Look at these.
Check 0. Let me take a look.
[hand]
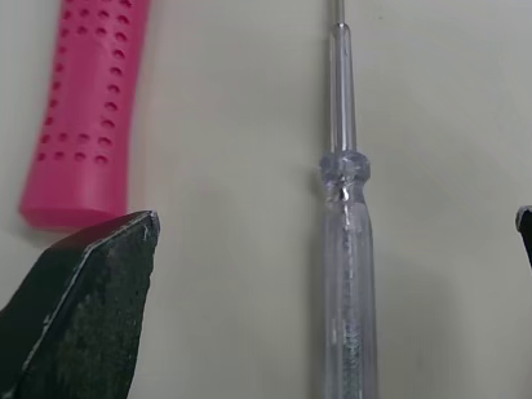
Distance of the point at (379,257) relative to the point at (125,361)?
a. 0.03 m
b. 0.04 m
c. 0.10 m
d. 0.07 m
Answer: d
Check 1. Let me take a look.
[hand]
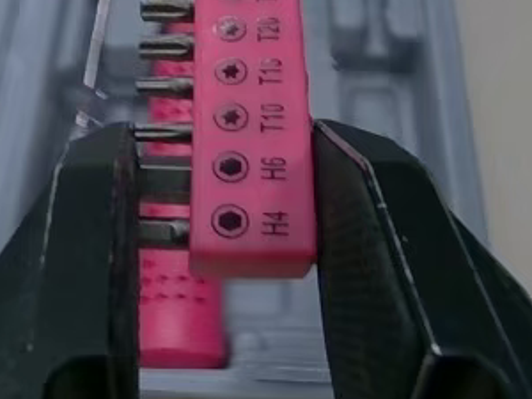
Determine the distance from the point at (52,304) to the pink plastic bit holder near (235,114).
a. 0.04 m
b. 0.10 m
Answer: a
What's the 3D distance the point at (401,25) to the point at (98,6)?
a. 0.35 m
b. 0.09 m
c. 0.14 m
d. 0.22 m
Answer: b
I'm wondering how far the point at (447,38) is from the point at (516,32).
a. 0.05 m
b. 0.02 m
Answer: a
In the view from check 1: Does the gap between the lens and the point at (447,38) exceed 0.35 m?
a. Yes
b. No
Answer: b
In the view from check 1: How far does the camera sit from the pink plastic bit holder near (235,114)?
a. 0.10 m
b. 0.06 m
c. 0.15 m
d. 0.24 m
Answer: a
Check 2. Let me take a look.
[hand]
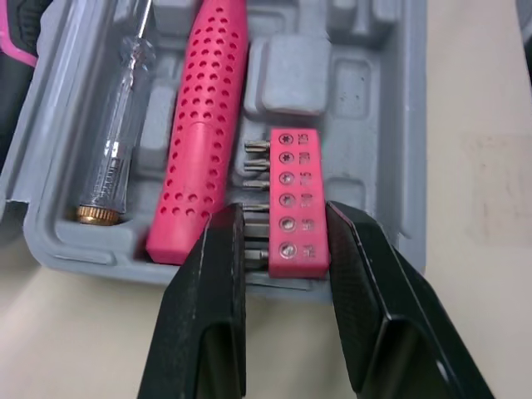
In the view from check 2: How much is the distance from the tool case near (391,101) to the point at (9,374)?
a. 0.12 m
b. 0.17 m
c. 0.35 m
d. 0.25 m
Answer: b
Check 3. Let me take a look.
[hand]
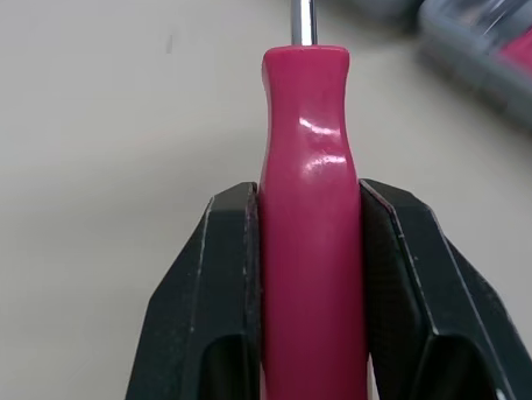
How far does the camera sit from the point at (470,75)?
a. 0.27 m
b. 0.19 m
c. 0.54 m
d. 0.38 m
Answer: b
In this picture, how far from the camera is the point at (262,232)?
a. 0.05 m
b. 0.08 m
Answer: b
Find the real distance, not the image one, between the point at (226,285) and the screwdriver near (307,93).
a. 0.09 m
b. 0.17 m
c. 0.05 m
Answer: c
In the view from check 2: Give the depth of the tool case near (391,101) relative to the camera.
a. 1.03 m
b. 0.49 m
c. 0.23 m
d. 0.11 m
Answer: d
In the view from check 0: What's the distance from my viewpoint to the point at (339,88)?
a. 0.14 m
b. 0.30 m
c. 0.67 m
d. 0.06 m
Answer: a
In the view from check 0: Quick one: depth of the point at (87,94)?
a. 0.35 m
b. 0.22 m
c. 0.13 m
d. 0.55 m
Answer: c
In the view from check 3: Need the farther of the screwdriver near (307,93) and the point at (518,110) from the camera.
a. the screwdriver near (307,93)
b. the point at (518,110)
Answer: b
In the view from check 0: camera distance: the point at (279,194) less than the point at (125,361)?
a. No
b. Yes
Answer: a
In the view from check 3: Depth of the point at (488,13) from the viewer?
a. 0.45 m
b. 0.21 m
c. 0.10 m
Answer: b
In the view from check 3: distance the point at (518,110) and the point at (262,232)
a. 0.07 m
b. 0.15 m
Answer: b
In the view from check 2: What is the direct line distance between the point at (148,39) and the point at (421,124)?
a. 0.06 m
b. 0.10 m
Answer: b
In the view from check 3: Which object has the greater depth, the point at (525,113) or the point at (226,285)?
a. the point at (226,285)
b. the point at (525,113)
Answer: b
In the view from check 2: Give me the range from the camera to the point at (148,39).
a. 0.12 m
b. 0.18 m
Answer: a
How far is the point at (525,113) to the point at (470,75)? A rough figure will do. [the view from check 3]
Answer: 0.03 m
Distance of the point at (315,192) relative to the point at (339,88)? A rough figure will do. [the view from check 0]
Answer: 0.03 m
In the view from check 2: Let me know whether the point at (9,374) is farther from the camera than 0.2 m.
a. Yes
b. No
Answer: b
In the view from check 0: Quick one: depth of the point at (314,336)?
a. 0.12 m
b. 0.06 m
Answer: a
